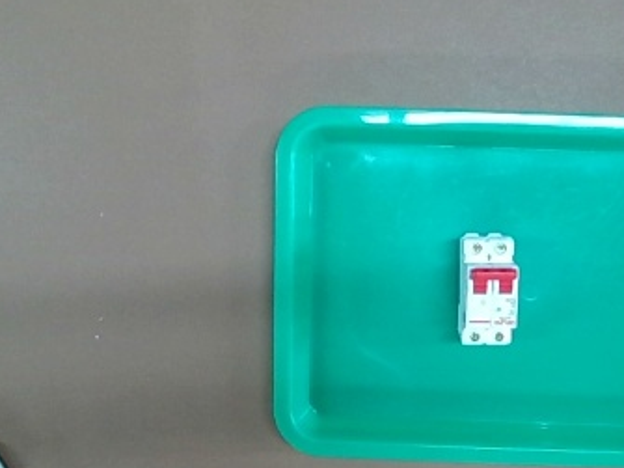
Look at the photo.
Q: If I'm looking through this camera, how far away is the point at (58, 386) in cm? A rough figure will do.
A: 60 cm
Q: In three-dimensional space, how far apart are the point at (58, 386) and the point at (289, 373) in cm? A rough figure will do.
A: 20 cm
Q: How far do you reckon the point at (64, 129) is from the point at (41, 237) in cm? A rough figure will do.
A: 9 cm
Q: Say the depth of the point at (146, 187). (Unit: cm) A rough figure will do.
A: 57 cm
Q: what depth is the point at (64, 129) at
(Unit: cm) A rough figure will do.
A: 58 cm
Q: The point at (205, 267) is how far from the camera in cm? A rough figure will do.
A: 57 cm
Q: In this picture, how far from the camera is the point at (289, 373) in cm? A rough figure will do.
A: 55 cm
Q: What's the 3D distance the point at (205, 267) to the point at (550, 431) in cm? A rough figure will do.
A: 30 cm
